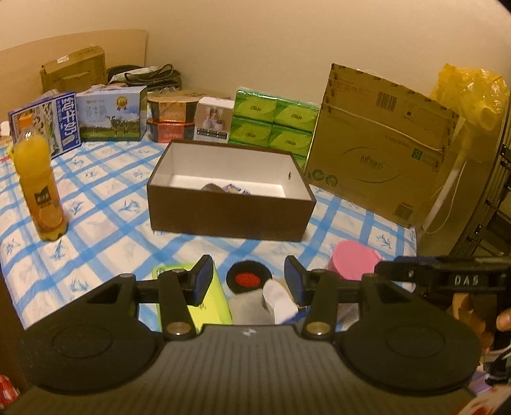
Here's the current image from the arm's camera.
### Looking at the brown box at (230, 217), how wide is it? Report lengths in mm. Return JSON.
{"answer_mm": 342}

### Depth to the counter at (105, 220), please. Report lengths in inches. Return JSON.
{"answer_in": 19.0}

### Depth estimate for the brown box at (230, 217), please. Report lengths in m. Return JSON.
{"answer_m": 0.480}

